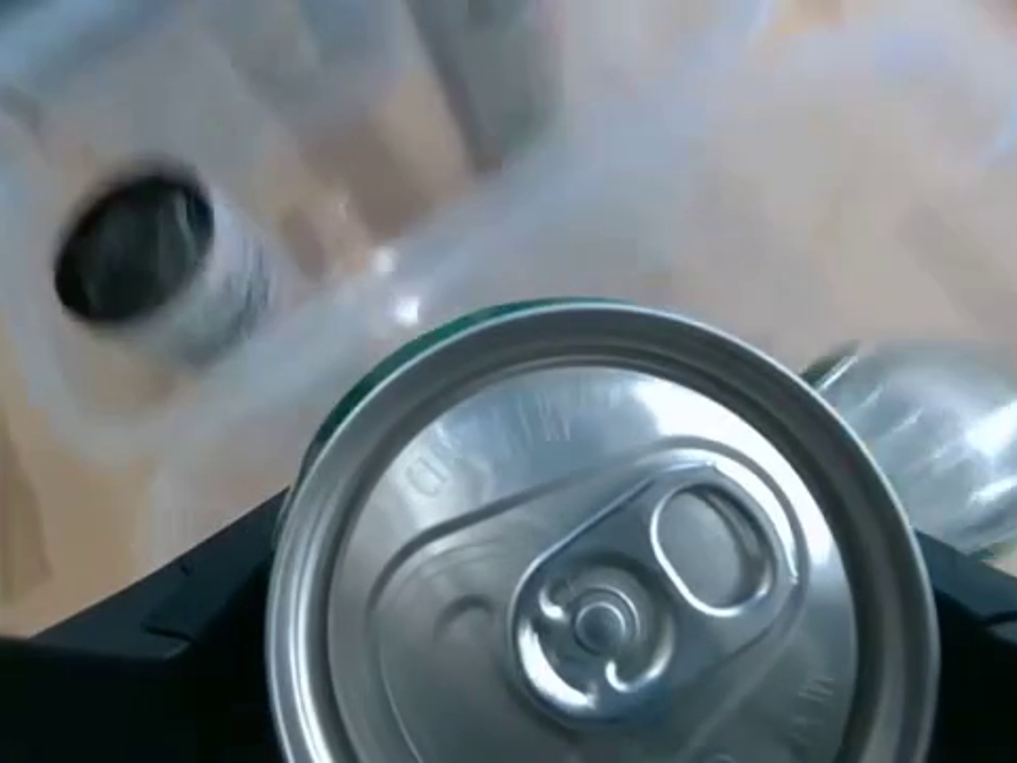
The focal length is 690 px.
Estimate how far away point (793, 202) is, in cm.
34.5
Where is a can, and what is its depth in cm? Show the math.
Position in the image: (598, 573)
Edge pixels: (280, 531), (907, 531)
Apparent span = 907 - 280 = 627 px
Real span ~ 6.4 cm
Depth = focal length * real span / apparent span = 690 * 6.4 / 627 = 7.0 cm
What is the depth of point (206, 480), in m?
0.36
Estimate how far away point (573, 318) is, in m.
0.08
